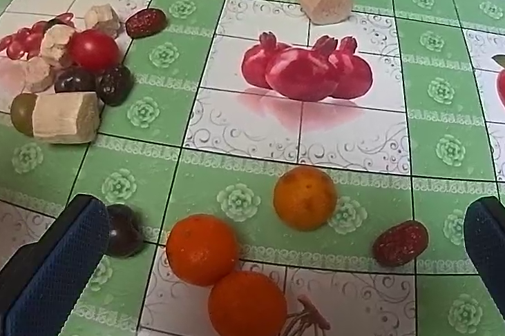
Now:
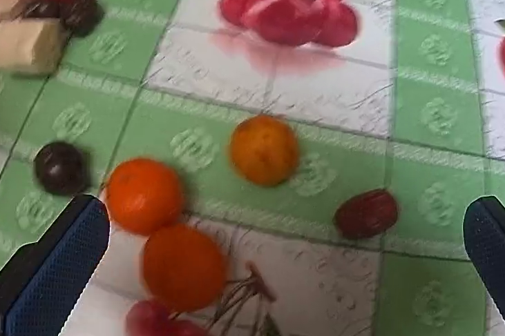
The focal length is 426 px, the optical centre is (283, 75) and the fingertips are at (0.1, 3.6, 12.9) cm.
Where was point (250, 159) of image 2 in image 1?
[296, 207]
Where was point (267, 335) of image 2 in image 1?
out of view
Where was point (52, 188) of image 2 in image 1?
[114, 251]
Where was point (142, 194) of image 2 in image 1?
[202, 248]
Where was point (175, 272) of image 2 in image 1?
[238, 313]
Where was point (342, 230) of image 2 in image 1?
[379, 260]
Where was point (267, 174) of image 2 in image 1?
[310, 218]
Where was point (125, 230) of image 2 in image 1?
[188, 282]
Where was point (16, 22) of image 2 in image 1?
[53, 94]
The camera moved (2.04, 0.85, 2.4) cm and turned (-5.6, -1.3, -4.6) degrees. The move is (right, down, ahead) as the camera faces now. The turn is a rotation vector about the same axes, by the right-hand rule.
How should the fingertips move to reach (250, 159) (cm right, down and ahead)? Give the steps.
In image 1: (296, 207)
Lens distortion: small
With the camera's turn undone = (296, 207) rotated by (5.6, 1.3, 4.6) degrees = (297, 164)
Shift in x = 297 − 250 = 47 px
Pixels from centre = 297 − 283 = 14 px
Depth = (focal length × move right − pixels from centre × move ahead) ÷ shift = (426 × 2.04 − 14 × 2.4) ÷ 47 = (869.04 − 33.6) ÷ 47 = 835.44 ÷ 47 = 17.8 cm
Right of the camera = (x − centre x) × depth ÷ focal length = (250 − 283) × 17.8 ÷ 426 = -1.4 cm
Down from the camera = (y − centre y) × depth ÷ focal length = (159 − 75) × 17.8 ÷ 426 = 3.5 cm
From the fingertips = (right, down, depth) − fingertips = (-1.4, 3.5, 17.8) − (0.1, 3.6, 12.9) = (-1.5, -0.1, 4.9) cm
Between the fingers? no
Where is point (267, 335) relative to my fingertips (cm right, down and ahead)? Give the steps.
In image 1: out of view, so can't triangulate
Depth by eye ≈ 15.5 cm
Right of the camera ≈ -0.7 cm
Down from the camera ≈ 11.0 cm
From the fingertips = (right, down, depth) − fingertips = (-0.7, 11.0, 15.5) − (0.1, 3.6, 12.9) = (-0.8, 7.4, 2.6) cm
Between the fingers? no
